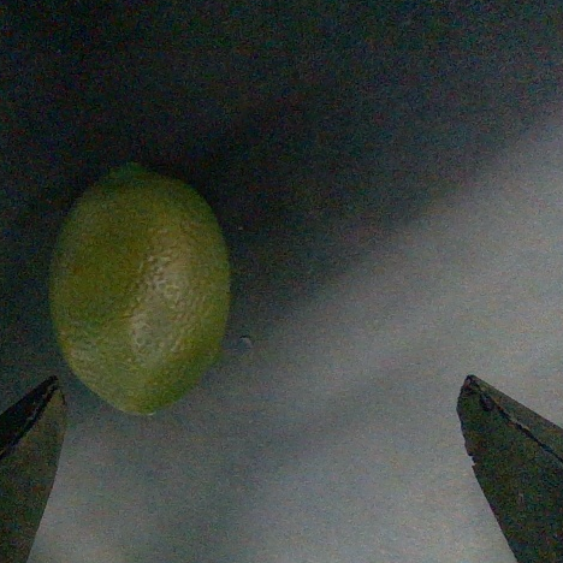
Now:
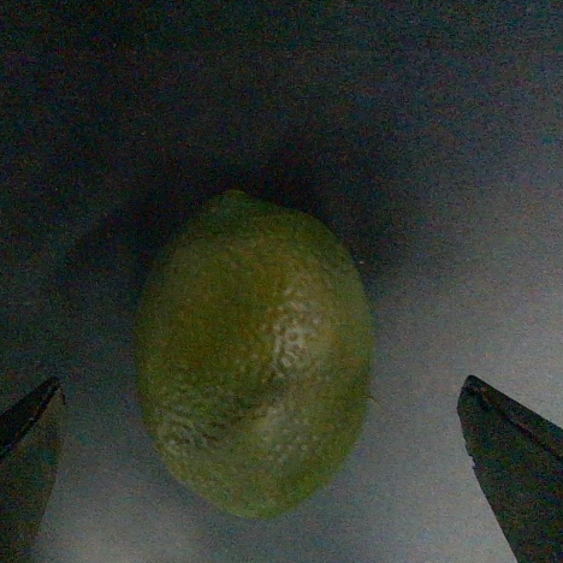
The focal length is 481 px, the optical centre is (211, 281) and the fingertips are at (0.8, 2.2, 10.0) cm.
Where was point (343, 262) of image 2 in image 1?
[203, 216]
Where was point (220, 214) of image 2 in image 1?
[116, 180]
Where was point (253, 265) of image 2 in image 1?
[130, 216]
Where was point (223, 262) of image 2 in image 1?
[105, 210]
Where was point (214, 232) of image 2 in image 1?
[107, 192]
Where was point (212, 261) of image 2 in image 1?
[98, 209]
